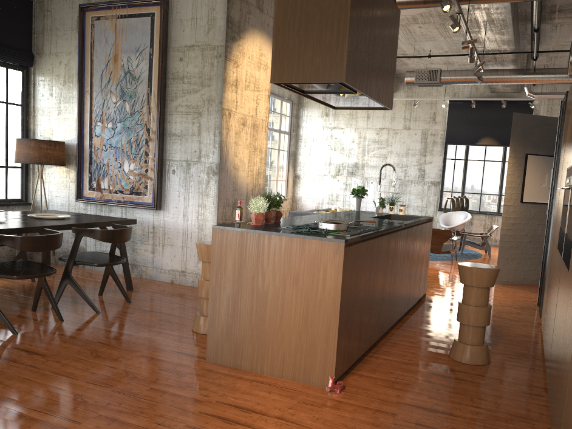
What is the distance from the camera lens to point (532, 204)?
9.99m

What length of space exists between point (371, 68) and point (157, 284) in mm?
4749

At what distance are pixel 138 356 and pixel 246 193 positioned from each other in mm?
4097

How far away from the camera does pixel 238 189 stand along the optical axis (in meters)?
8.37

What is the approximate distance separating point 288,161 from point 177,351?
14384mm

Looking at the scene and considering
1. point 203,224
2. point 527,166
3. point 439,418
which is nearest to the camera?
point 439,418

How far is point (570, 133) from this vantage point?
540 centimetres

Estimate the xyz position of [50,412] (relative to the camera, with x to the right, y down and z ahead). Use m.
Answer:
(-1.65, 1.38, 3.71)

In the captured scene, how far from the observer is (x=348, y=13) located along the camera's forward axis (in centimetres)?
429

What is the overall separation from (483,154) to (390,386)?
545 inches

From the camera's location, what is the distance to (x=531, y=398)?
448cm

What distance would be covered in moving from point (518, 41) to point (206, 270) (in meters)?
10.1

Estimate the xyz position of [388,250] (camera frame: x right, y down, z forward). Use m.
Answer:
(1.09, 0.39, 5.73)

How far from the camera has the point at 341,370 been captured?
179 inches

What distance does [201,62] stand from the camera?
25.8ft

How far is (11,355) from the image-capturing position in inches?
187

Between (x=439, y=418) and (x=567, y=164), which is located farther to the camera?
(x=567, y=164)

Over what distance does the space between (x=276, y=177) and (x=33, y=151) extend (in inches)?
419

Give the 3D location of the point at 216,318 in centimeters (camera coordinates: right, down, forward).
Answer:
(-63, 94, 484)

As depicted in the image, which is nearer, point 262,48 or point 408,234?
point 408,234

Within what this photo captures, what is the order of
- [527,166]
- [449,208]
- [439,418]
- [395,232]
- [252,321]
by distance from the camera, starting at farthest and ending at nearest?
[449,208]
[527,166]
[395,232]
[252,321]
[439,418]

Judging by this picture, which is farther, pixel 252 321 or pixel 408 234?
pixel 408 234

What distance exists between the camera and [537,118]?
9.85 meters
